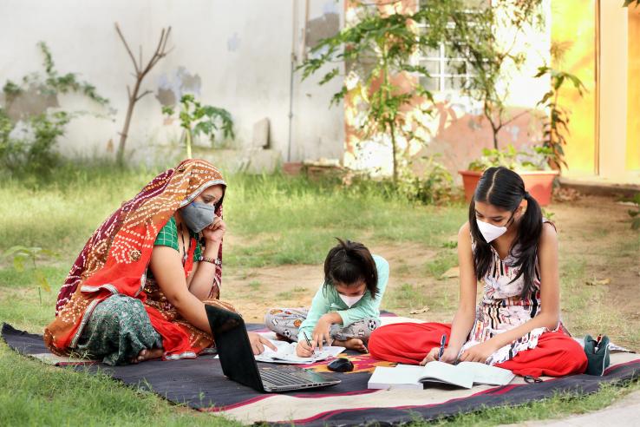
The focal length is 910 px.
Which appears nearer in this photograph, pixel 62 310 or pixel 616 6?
pixel 62 310

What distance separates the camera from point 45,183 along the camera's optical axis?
11.4 meters

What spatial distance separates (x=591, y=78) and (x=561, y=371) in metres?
9.66

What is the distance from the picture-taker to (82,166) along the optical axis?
42.5 feet

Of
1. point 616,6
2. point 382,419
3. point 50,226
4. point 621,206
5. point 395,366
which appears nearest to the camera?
point 382,419

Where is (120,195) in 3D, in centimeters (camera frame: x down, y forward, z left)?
(-20, 1040, 227)

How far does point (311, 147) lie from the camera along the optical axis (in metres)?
11.6

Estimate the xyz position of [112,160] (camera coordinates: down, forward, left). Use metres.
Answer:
(-0.79, 13.53, 3.07)

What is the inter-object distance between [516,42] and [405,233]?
372 cm

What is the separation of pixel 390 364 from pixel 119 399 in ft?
4.42

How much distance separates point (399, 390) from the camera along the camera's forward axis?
3740 mm

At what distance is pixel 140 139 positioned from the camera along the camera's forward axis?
548 inches

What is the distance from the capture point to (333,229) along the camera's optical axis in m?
8.83

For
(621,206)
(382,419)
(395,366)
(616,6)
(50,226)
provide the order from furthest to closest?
(616,6) > (621,206) > (50,226) > (395,366) > (382,419)

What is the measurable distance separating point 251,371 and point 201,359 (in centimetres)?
80

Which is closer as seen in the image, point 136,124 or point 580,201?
point 580,201

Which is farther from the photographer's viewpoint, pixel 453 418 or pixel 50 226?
pixel 50 226

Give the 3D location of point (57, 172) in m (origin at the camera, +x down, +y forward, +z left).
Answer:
(-0.54, 12.03, 3.45)

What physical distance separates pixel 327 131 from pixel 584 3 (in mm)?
4231

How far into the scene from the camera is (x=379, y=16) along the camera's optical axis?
33.2 feet

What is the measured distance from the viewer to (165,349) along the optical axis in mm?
4516

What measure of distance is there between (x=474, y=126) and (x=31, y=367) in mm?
8194

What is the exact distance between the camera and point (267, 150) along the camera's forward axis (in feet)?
40.0
